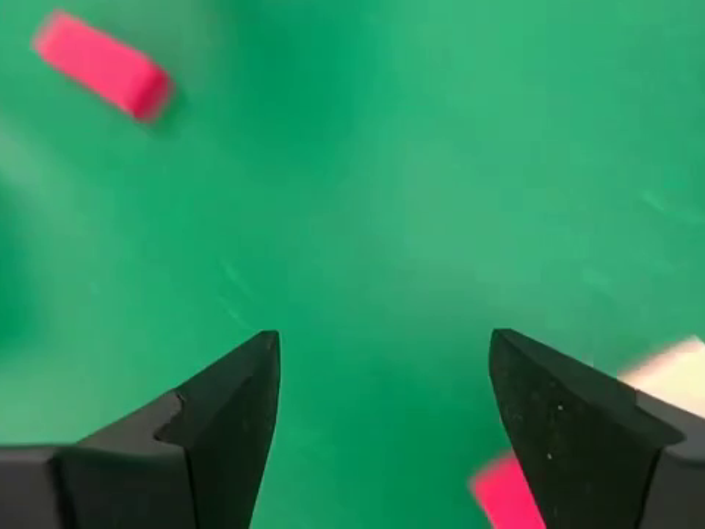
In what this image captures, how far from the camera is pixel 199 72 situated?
8.51 inches

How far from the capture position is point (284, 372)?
172mm

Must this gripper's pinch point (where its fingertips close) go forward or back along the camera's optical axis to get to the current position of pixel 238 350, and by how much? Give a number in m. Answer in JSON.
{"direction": "back", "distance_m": 0.018}

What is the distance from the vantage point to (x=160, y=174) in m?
0.209

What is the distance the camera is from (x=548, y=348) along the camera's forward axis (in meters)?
0.092

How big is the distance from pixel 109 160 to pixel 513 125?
0.179 m

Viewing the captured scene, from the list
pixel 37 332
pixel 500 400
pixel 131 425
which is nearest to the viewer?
pixel 131 425

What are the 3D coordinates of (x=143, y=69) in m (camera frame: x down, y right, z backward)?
(-0.085, -0.091, -0.203)

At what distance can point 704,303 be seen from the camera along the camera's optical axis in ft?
0.465

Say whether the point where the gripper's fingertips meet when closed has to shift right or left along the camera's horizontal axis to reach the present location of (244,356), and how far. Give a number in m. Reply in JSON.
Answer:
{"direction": "left", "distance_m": 0.027}

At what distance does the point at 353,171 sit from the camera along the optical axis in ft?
0.601

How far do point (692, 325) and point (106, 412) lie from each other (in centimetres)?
21.1

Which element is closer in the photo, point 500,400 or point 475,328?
point 500,400

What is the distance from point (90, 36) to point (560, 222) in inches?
8.65

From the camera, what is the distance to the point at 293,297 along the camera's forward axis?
0.584 feet

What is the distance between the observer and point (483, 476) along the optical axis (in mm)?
145

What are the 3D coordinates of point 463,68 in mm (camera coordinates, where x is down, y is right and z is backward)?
(-74, 42, -180)

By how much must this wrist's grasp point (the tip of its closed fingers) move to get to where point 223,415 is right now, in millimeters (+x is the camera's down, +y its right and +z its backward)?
(2, -26, 41)

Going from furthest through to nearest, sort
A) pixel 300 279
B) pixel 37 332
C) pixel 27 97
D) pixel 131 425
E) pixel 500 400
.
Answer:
pixel 27 97 → pixel 37 332 → pixel 300 279 → pixel 500 400 → pixel 131 425

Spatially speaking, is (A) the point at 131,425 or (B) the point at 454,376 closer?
(A) the point at 131,425

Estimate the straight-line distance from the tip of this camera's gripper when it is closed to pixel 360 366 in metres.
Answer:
0.058

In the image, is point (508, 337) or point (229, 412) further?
point (508, 337)

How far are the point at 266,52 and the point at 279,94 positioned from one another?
0.024 meters

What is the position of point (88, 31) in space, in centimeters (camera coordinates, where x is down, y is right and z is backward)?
(-10.9, -12.3, -21.6)

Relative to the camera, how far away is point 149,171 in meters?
0.211

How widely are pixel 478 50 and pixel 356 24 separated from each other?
53mm

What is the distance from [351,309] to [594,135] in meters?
0.101
